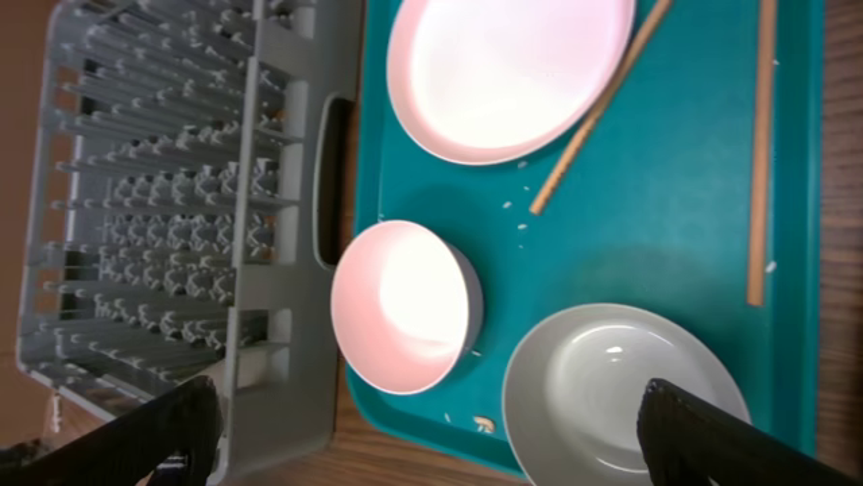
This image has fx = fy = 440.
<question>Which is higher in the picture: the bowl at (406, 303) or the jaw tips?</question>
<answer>the bowl at (406, 303)</answer>
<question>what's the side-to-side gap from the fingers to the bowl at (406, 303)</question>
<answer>left: 0.019 m</answer>
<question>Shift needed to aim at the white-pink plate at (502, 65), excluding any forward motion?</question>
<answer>right: 0.053 m and up: 0.055 m</answer>
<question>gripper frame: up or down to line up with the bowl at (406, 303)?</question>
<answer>down</answer>
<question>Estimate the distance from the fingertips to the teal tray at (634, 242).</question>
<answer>roughly 0.215 m</answer>
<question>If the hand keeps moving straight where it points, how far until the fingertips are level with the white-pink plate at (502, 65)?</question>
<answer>roughly 0.274 m</answer>
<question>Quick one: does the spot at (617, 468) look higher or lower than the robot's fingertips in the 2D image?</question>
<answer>lower</answer>
